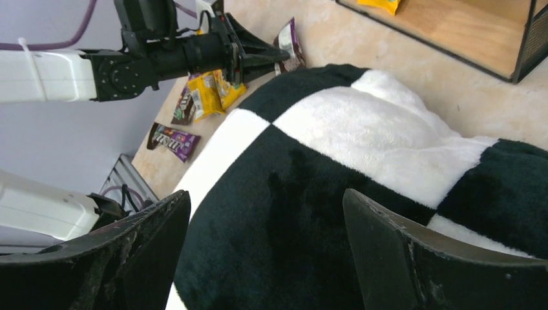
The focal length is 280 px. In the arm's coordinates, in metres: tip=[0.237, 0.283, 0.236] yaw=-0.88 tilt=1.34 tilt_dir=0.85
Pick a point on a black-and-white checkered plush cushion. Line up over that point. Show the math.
Black-and-white checkered plush cushion: at (361, 148)
Where the gripper would land: (305, 211)
Gap right in the picture: about 0.036 m
Gap up in the picture: about 0.044 m
Picture right, in the arm's axes = (cos(yaw), sin(yaw)) = (cos(-0.88), sin(-0.88)) = (0.637, -0.771)
Picture up, in the arm's axes = (-sin(yaw), cos(yaw)) = (0.771, 0.637)
Move = gap right * picture right + gap up * picture up = 0.036 * (0.637, -0.771) + 0.044 * (0.771, 0.637) = (0.057, 0.000) m
Goal = tip + move = (0.237, 0.283) + (0.057, 0.000) = (0.294, 0.283) m
Length of the move = sqrt(0.057^2 + 0.000^2) = 0.057 m
Already lined up (within 0.02 m)? 0.057 >= 0.02, so no
